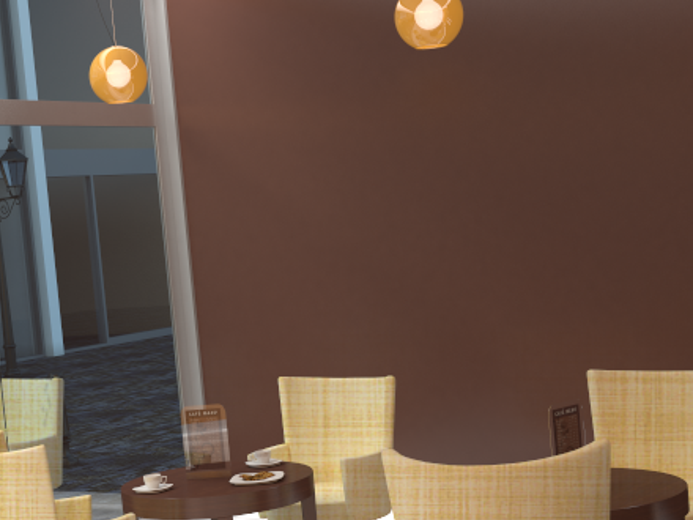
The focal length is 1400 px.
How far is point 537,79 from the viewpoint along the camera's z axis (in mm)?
7492

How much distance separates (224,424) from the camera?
6.27 m

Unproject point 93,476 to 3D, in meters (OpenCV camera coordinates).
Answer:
(-1.49, 1.28, 8.12)

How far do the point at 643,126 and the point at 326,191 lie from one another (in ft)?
6.59

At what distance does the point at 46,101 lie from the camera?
315 inches

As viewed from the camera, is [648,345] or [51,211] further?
[51,211]

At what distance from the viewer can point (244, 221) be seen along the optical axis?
8.66m

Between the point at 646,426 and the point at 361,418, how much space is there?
1.49 m

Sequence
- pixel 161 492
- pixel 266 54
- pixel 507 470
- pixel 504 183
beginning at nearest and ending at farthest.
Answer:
pixel 507 470, pixel 161 492, pixel 504 183, pixel 266 54

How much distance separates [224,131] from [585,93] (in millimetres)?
2408

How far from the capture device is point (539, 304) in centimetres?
758

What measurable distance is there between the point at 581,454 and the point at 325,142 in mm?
4259

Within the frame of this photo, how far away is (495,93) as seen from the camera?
25.1 ft

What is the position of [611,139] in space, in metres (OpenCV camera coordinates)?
(1.34, -0.61, 7.25)

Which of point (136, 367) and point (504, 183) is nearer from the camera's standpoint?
point (504, 183)

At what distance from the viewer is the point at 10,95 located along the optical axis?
25.5 feet

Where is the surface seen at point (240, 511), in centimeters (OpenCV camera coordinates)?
(-45, 106, 585)

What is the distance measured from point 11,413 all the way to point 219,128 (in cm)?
227

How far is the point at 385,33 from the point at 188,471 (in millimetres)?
2984

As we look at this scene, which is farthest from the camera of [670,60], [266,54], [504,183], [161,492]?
[266,54]

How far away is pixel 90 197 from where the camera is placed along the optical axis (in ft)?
27.1

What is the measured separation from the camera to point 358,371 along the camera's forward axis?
8286mm
